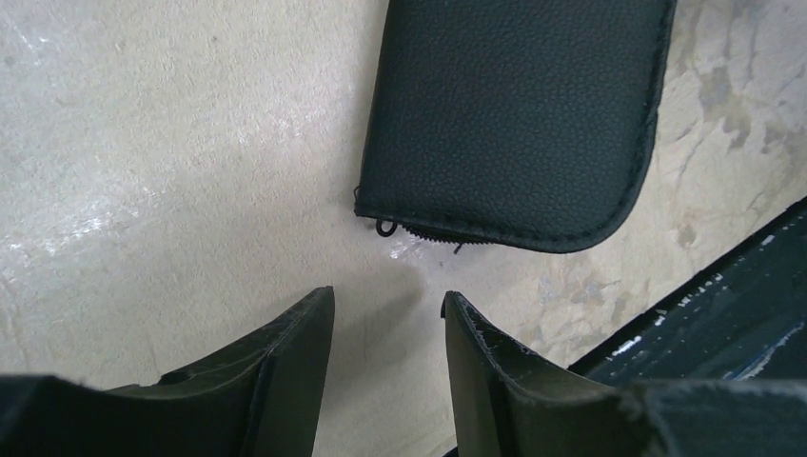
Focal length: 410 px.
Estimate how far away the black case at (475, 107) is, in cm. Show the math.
Actual size ~ 9.2 cm
Opposite edges: (375, 92), (654, 135)
Size in pixels = sqrt((654 - 375)**2 + (135 - 92)**2) = 282 px
Depth = focal length * actual size / size in pixels = 410 * 9.2 / 282 = 13.4 cm
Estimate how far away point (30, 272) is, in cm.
12.0
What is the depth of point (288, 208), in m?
0.14
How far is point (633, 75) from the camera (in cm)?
12.9
